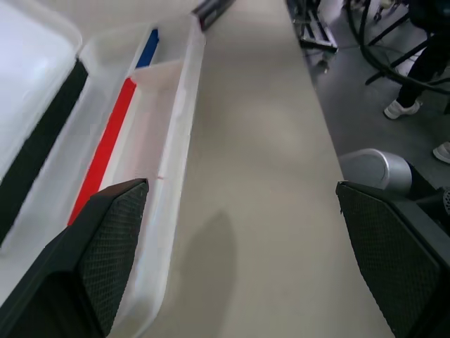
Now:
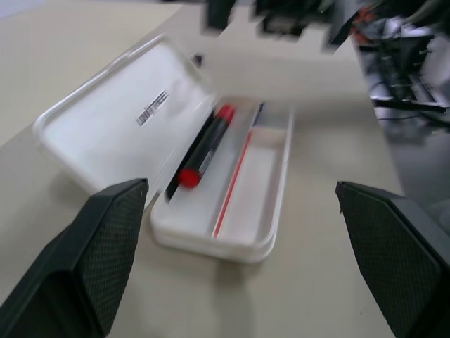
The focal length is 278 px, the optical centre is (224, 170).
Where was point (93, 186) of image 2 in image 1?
out of view
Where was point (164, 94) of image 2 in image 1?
out of view
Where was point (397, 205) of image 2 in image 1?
on the gripper
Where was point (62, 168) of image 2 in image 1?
out of view
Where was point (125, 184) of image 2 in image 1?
on the gripper
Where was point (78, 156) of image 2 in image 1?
out of view
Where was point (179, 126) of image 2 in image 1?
[14, 92]
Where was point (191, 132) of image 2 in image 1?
[42, 100]
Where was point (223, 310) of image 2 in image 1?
out of view
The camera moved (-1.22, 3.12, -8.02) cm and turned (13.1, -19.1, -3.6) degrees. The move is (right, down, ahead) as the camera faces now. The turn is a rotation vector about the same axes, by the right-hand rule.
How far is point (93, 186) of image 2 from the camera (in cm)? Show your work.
In image 1: out of view, so can't triangulate
Estimated depth ≈ 17.5 cm
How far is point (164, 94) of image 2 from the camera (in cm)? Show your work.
In image 1: out of view, so can't triangulate
Estimated depth ≈ 25.4 cm
